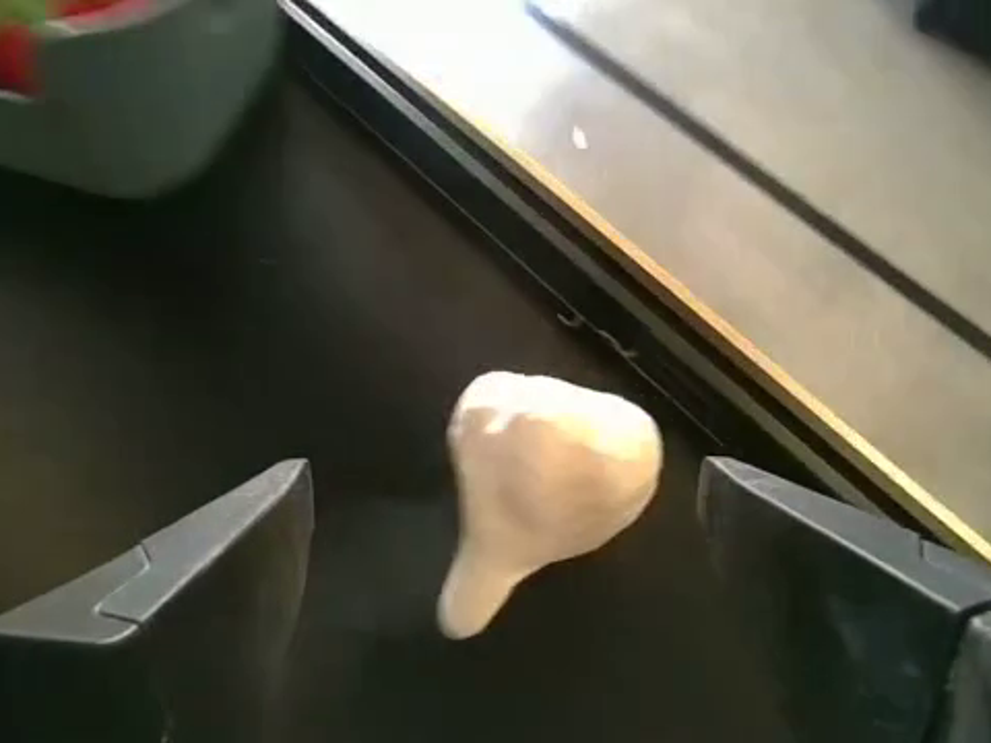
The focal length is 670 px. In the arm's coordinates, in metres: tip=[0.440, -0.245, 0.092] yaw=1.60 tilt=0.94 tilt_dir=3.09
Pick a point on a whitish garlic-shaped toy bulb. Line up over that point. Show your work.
Whitish garlic-shaped toy bulb: at (544, 490)
Going straight down, the gripper lands at: (459, 607)
Offset right in the image ≈ 0.017 m
Offset up in the image ≈ 0.021 m
Image right, in the arm's axes = (cos(yaw), sin(yaw)) = (cos(1.60), sin(1.60)) = (-0.029, 1.000)
Image up, in the arm's axes = (-sin(yaw), cos(yaw)) = (-1.000, -0.029)
Move = offset right × image right + offset up × image up = 0.017 × (-0.029, 1.000) + 0.021 × (-1.000, -0.029) = (-0.021, 0.016) m
New position = tip + move = (0.440, -0.245) + (-0.021, 0.016) = (0.419, -0.229) m
Distance to move = √((-0.021)² + 0.016²) = 0.026 m
Lined up before moving (within 0.02 m)? 0.026 ≥ 0.02, so no
